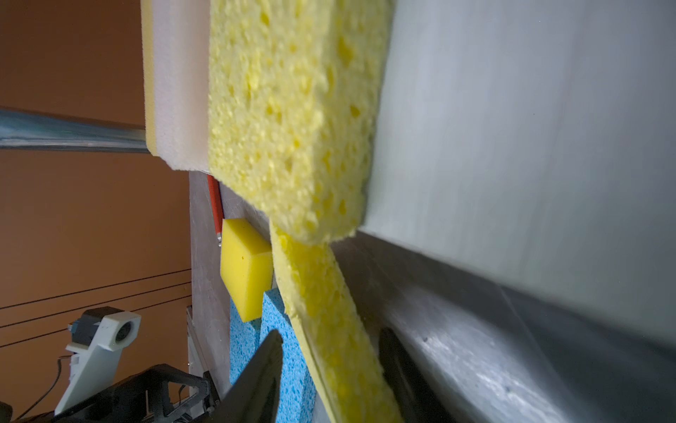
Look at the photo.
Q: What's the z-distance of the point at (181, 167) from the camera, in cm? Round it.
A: The camera is 11 cm from the point at (181, 167).
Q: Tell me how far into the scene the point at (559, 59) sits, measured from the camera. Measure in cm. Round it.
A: About 3 cm.
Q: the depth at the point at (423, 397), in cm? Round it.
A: The depth is 6 cm.
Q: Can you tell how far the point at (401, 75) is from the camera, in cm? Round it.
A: Approximately 5 cm.
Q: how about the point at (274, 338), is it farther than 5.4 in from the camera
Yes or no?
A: No.
